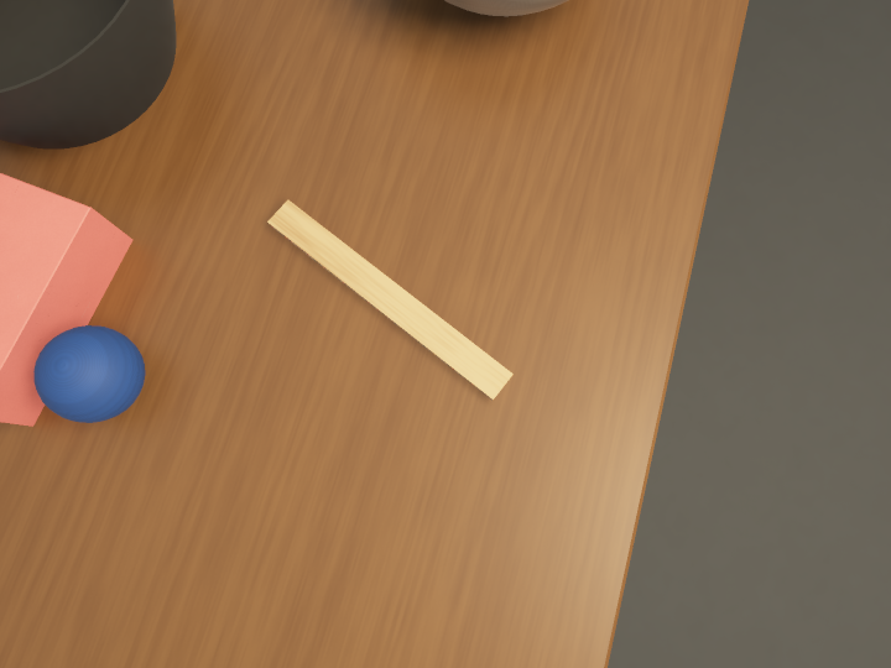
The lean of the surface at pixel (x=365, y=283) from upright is 90 deg.
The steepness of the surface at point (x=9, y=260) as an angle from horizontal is 0 deg.
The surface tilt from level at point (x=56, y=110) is 79 deg.
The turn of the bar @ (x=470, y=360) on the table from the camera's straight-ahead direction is 51 deg.
